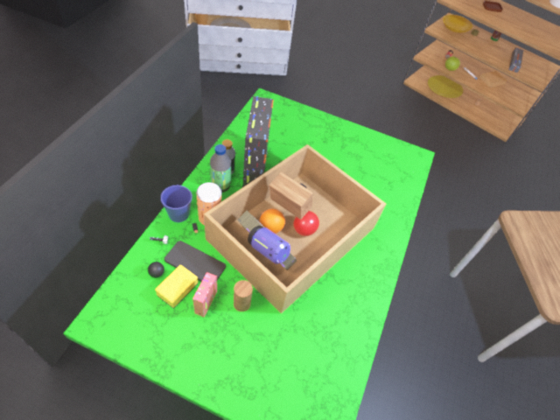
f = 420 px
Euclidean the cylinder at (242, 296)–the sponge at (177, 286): 17.6cm
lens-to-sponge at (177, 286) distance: 104.9cm
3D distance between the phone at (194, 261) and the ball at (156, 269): 10.6cm
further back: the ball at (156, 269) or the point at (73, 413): The point at (73, 413)
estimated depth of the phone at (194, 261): 112.9cm
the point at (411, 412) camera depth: 155.5cm
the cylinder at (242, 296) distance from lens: 99.7cm
